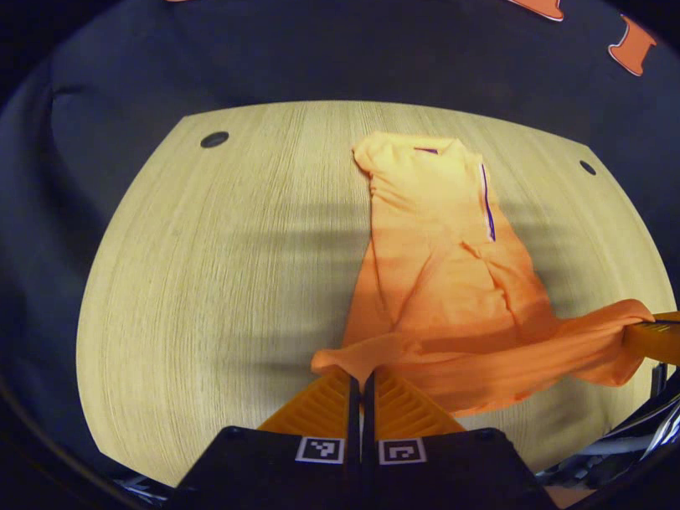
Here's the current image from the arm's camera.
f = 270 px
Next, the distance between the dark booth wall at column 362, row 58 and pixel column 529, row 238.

46.0cm

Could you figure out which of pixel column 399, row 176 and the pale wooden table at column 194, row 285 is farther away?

pixel column 399, row 176

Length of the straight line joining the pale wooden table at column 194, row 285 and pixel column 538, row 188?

52.9cm

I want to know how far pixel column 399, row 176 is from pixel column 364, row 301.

19.6cm

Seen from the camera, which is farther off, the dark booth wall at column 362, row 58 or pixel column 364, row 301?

the dark booth wall at column 362, row 58

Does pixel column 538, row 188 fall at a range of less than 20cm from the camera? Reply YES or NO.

NO

